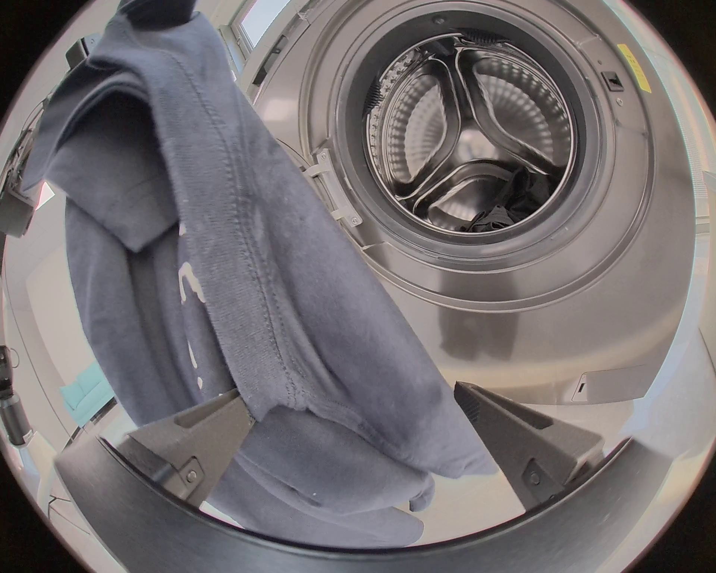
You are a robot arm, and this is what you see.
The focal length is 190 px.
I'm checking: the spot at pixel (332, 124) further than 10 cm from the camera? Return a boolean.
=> True
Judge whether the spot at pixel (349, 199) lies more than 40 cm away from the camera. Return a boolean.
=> False
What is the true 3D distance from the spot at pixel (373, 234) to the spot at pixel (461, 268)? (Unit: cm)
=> 14.0 cm.
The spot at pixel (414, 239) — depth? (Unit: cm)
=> 26.2 cm.
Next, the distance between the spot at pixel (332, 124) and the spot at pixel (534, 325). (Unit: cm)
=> 40.4 cm.
